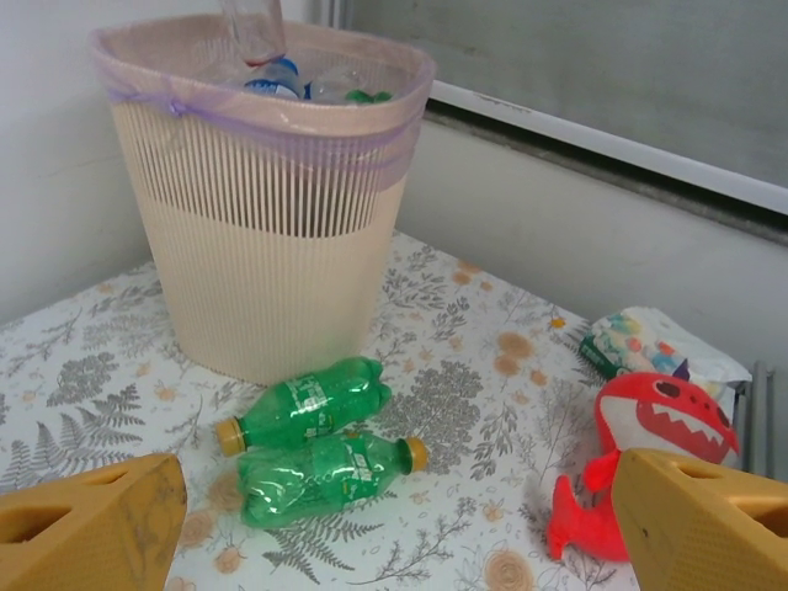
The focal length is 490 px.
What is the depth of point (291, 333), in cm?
44.3
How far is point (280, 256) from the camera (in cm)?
38.1
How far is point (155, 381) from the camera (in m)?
0.489
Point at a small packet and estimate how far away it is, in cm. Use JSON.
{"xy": [635, 339], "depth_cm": 55.9}
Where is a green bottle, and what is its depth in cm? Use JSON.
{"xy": [308, 406], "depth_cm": 42.2}
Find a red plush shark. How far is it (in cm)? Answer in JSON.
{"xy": [655, 411], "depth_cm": 43.0}
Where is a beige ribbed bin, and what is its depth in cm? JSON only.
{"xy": [269, 196], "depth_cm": 34.6}
